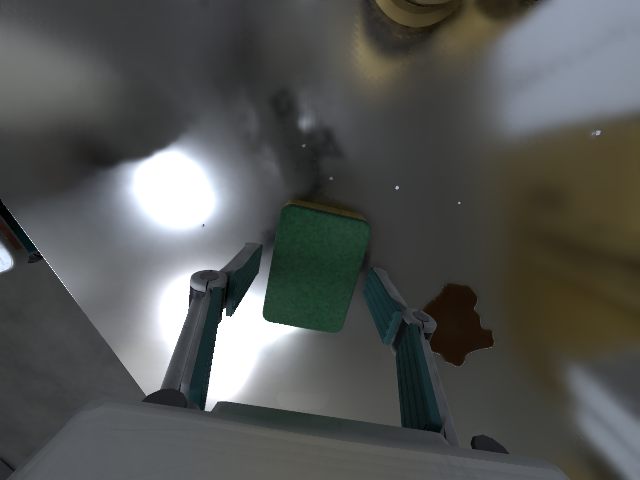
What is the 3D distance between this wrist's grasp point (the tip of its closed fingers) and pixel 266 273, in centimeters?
5.7

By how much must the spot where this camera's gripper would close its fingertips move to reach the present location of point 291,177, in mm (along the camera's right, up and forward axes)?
(-18, 76, 13)

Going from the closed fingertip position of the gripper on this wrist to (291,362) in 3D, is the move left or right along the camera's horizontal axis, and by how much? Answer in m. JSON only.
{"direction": "left", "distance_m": 0.025}

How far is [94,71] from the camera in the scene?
0.524ft

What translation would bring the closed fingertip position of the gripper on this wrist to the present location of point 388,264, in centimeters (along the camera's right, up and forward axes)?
(6.4, 0.7, 3.6)

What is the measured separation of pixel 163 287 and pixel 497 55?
12.30 inches

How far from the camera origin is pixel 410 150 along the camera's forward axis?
0.178 metres

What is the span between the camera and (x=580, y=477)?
0.299m

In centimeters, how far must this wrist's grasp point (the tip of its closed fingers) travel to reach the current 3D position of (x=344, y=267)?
2.3

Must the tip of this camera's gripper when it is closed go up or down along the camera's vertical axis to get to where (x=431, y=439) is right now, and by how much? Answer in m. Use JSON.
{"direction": "down", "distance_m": 0.017}

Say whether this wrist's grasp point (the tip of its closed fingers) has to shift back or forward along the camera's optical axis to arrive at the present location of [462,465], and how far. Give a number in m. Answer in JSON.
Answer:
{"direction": "back", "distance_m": 0.126}

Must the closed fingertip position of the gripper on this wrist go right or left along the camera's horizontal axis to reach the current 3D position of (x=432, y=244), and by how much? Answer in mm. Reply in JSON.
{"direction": "right", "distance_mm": 100}

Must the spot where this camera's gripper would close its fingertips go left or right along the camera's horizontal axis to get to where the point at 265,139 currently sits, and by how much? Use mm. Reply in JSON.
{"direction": "left", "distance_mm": 36}

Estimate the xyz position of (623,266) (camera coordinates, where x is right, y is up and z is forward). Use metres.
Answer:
(0.269, -0.024, 0.210)

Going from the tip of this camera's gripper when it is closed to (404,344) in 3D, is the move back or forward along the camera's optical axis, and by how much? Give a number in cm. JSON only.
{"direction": "back", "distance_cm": 5.2}

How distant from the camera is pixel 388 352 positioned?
0.235 meters

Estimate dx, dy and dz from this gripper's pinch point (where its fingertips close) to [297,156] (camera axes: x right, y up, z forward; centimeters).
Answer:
(-1.3, 9.1, 0.8)

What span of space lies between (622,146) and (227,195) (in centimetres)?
30.4

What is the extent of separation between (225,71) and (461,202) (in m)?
0.199

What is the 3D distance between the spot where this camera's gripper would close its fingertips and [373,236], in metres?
0.064
